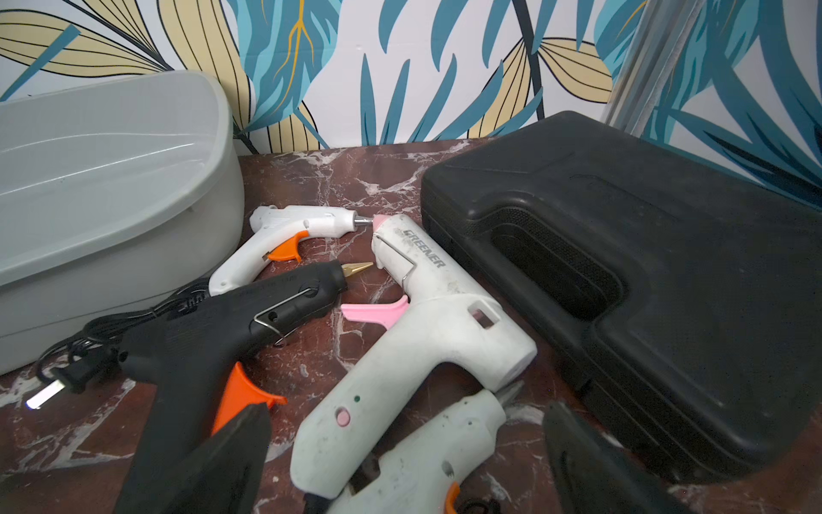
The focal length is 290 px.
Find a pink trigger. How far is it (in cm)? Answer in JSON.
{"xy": [383, 313], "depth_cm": 20.1}
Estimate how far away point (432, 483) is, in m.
0.136
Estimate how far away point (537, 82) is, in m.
0.387
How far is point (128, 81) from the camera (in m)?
0.352
